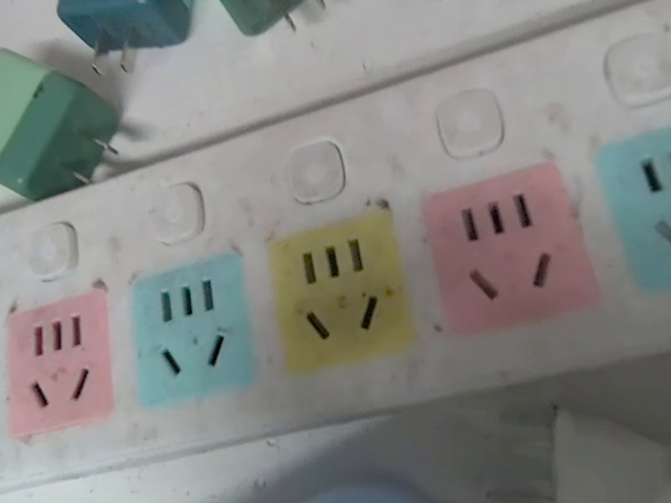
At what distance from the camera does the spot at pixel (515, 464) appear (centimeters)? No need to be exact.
About 16 centimeters from the camera.
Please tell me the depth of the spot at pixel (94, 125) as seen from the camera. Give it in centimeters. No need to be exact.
20 centimeters.
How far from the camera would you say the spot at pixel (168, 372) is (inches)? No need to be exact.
Maybe 6 inches.
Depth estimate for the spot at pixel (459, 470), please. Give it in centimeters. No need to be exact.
The camera is 16 centimeters from the spot at pixel (459, 470).
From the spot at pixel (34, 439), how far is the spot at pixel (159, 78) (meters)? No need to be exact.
I'd say 0.12 meters.
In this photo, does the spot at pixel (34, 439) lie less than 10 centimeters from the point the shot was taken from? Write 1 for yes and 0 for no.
0
